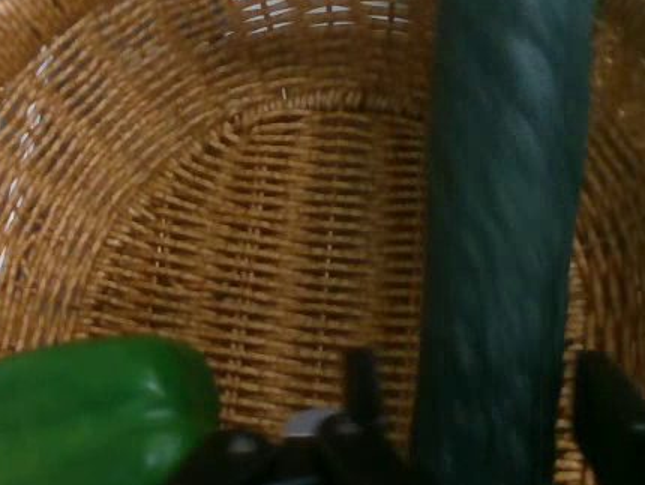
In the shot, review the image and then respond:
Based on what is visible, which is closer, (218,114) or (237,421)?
(237,421)

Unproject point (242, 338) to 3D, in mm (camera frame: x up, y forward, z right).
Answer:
(-33, 307, -27)

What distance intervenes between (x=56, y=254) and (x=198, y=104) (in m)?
0.07

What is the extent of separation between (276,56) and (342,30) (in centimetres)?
2.7

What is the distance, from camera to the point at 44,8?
0.979 ft

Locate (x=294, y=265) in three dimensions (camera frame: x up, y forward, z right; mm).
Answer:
(-8, 311, -10)

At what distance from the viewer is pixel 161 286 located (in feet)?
1.06

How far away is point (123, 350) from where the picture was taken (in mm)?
256

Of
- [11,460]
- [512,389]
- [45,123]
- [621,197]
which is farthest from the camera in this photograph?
[45,123]

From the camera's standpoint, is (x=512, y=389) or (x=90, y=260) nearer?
(x=512, y=389)

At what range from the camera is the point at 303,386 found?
29.6 cm

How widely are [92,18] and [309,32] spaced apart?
75mm

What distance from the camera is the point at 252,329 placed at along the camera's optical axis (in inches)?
12.10

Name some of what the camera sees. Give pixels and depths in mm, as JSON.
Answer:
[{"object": "green bell pepper", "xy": [56, 464], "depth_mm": 244}]

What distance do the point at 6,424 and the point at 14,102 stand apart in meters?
0.12

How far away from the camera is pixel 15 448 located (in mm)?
248

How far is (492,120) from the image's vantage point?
168mm

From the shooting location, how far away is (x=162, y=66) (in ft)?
1.07
